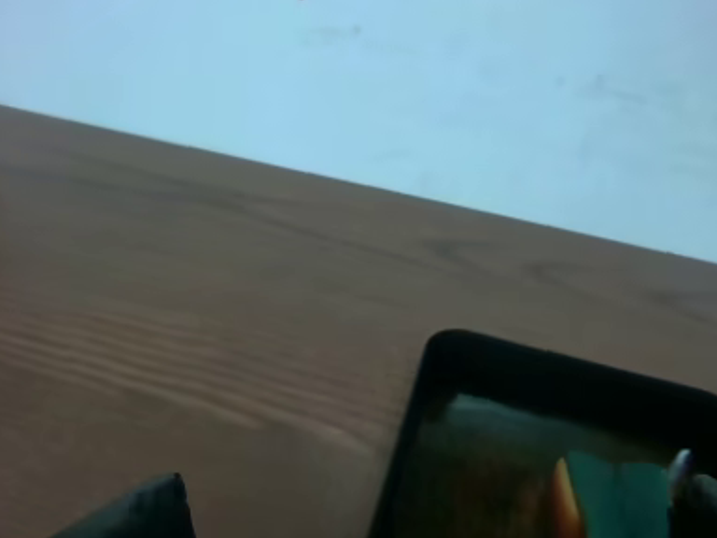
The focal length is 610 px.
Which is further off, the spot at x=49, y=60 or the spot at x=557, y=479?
the spot at x=49, y=60
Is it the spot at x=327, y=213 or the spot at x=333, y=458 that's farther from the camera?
the spot at x=327, y=213
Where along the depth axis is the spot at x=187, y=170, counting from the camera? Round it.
23 in
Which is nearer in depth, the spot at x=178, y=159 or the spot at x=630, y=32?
the spot at x=630, y=32
